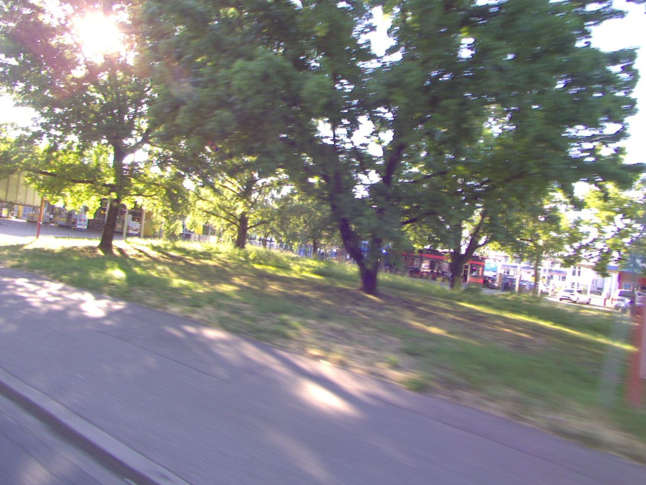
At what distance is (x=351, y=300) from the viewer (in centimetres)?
1077

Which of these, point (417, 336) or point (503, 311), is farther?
point (503, 311)

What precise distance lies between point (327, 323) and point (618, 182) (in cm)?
700

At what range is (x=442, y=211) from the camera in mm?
9739

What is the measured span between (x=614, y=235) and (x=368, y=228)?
20.4 m

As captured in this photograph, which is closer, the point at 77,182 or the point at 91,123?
the point at 91,123

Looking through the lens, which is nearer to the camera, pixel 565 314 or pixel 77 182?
pixel 565 314

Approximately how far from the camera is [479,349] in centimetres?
614

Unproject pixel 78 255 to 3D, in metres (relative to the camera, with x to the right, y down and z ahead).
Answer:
(-8.86, 0.46, 14.29)

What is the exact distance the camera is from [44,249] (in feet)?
48.9

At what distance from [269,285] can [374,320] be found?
503 cm

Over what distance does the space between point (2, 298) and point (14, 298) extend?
0.67 ft

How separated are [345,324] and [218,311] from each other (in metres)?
2.28

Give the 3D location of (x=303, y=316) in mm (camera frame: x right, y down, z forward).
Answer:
(-365, 1319, 7334)

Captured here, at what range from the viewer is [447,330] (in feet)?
26.5

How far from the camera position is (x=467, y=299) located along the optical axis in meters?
14.3

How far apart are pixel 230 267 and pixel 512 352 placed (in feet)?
38.0

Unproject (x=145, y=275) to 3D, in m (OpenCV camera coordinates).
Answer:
(-4.44, 0.80, 9.84)

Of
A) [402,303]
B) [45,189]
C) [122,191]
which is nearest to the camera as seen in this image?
[402,303]

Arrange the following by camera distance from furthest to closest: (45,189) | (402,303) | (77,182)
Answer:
(45,189)
(77,182)
(402,303)

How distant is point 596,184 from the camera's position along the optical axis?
30.7ft

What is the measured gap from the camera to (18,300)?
253 inches

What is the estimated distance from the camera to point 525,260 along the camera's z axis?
16167mm
